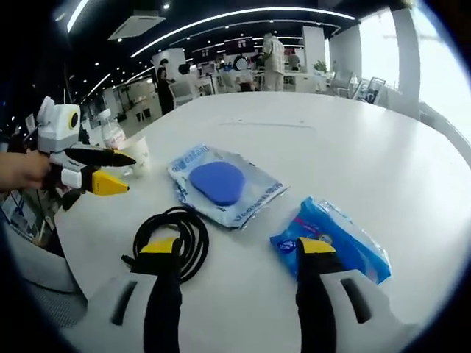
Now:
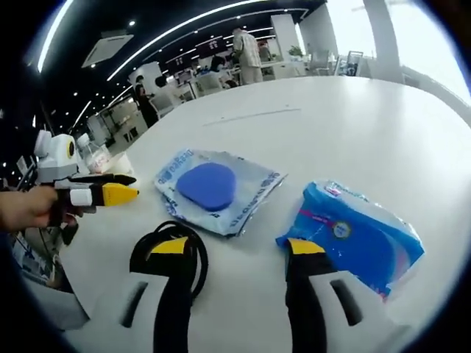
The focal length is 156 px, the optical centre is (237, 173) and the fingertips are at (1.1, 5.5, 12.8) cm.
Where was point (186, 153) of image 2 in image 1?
[202, 148]
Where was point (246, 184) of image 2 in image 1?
[253, 187]
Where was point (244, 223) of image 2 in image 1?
[246, 220]
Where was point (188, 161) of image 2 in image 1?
[202, 156]
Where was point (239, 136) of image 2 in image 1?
[253, 142]
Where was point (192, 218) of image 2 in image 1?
[201, 207]
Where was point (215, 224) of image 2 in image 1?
[221, 217]
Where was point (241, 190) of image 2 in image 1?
[247, 191]
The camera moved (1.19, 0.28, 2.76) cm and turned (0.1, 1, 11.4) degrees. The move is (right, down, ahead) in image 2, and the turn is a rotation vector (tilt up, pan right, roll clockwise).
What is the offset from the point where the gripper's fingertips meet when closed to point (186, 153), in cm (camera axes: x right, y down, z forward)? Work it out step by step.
Same point in image 1: (202, 148)
Lens distortion: small
Without the rotation = (202, 148) rotated by (-0.1, -1, -11.4) degrees = (195, 156)
Shift in x = 195 - 186 = 9 px, too small to triangulate
Depth ≈ 29.3 cm
Right of the camera ≈ -10.0 cm
Down from the camera ≈ -4.0 cm
From the fingertips = (right, down, depth) - fingertips = (-10.0, -4.0, 29.3) - (1.1, 5.5, 12.8) = (-11.1, -9.5, 16.5) cm
Would closing now pinch that exact spot? no
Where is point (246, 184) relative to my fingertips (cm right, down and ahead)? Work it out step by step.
Same point in image 1: (253, 187)
Lens distortion: small
Without the rotation = (253, 187) rotated by (-0.1, -1, -11.4) degrees = (253, 184)
Shift in x = 253 - 246 = 7 px, too small to triangulate
Depth ≈ 20.1 cm
Right of the camera = (x - centre x) × depth / focal length = (246 - 237) × 20.1 / 156 = 1.2 cm
Down from the camera = (y - centre y) × depth / focal length = (184 - 173) × 20.1 / 156 = 1.4 cm
From the fingertips = (right, down, depth) - fingertips = (1.2, 1.4, 20.1) - (1.1, 5.5, 12.8) = (0.1, -4.1, 7.3) cm
Would closing now pinch that exact spot? no
